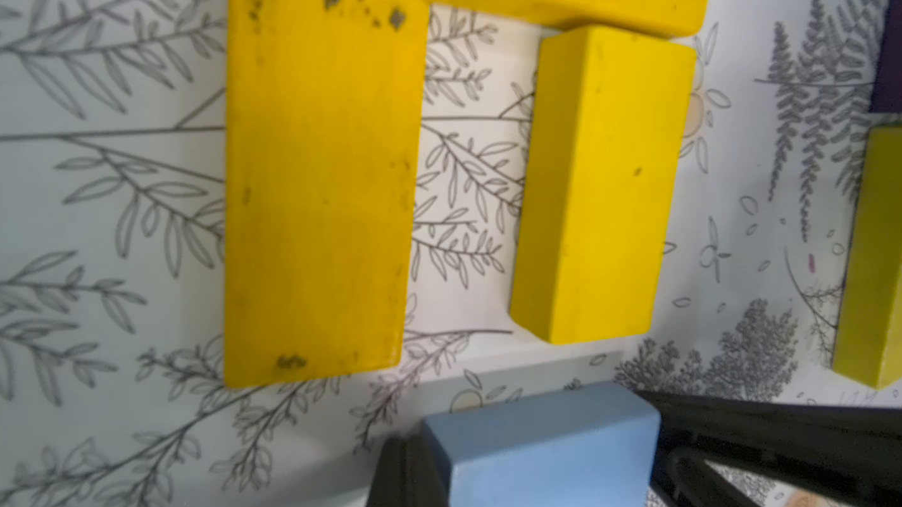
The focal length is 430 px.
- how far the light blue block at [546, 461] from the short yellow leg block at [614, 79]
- 7.5 cm.
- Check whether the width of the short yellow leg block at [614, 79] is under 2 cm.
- No.
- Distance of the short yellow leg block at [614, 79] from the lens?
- 8.3 cm.
